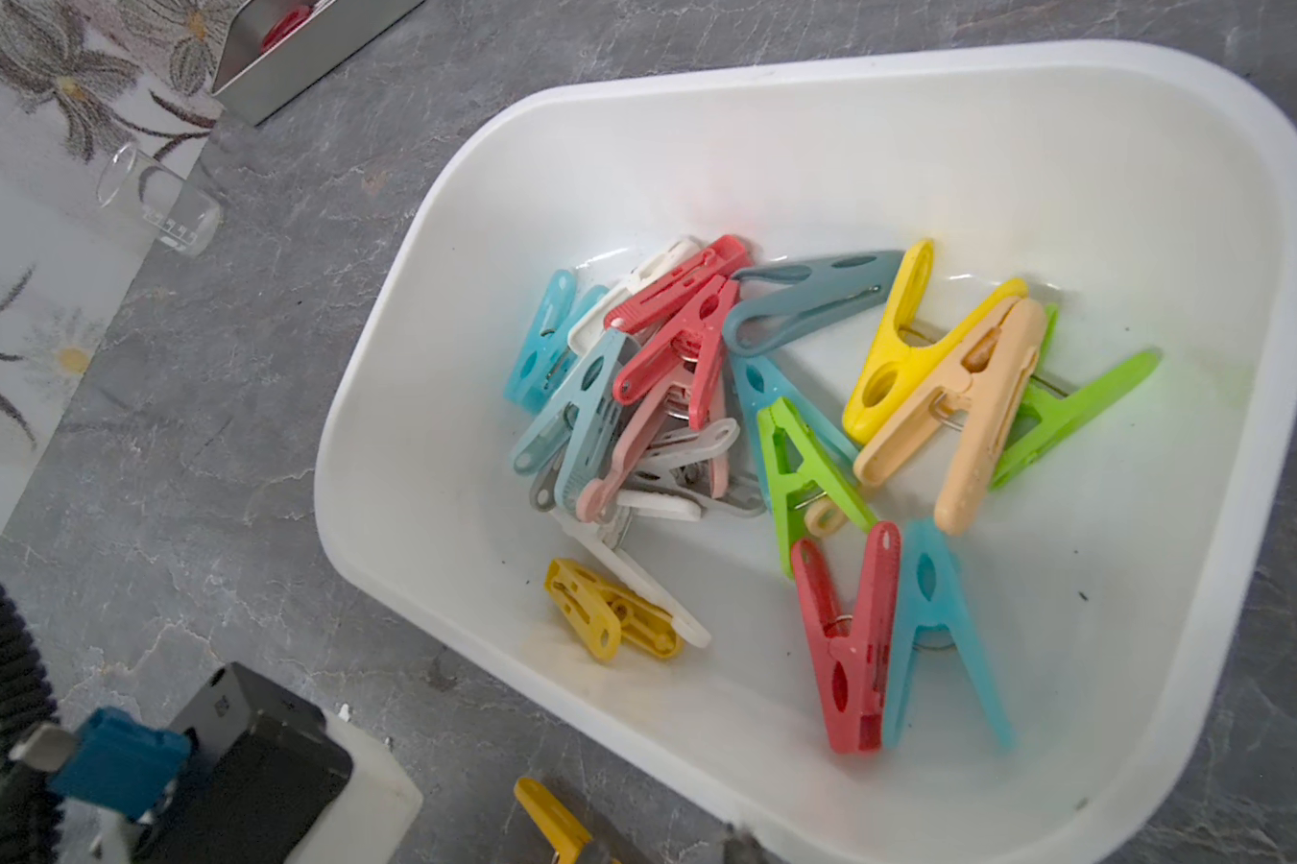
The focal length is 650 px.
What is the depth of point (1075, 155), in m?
0.145
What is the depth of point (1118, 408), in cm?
16.8
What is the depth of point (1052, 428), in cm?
16.7
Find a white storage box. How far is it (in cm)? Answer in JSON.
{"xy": [1278, 202], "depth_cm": 11.1}
